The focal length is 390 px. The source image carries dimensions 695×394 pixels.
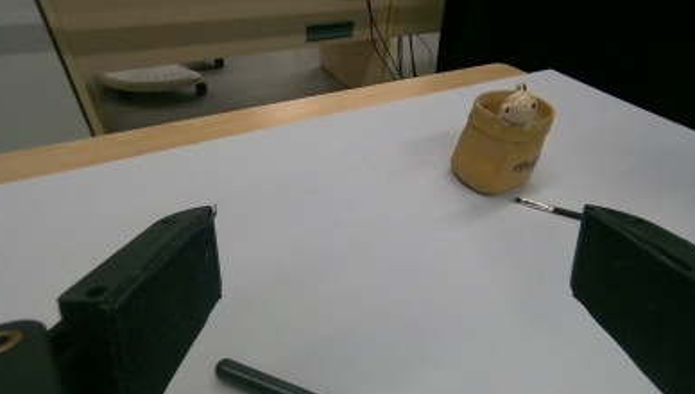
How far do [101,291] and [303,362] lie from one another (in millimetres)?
192

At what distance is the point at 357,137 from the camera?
44.6 cm

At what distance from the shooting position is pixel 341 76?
2096 mm

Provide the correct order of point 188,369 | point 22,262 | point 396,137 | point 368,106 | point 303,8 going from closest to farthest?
point 188,369
point 22,262
point 396,137
point 368,106
point 303,8

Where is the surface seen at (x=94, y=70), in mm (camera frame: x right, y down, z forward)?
(-802, -400, 1240)

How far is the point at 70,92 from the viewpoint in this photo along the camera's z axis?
121.4cm

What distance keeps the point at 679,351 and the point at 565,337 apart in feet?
0.727

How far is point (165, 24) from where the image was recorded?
1.279m

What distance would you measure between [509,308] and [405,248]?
8.8 cm

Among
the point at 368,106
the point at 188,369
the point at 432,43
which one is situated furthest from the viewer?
the point at 432,43

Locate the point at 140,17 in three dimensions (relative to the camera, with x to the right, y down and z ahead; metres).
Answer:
(-0.651, -0.567, 1.232)

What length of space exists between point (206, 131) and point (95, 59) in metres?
1.042

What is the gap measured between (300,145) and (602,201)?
0.313 metres

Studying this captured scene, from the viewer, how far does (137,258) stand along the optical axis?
69 millimetres

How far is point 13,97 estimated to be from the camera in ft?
3.716

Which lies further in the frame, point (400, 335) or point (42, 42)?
point (42, 42)

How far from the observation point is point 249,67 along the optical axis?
85.57 inches

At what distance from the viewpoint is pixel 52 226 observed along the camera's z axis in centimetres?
30.8

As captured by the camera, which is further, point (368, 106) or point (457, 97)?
point (457, 97)

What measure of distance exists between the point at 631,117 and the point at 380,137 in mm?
375

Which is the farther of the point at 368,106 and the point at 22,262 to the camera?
the point at 368,106

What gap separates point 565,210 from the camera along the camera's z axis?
0.359 meters

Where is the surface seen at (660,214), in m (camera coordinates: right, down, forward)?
(0.301, 0.016, 0.365)
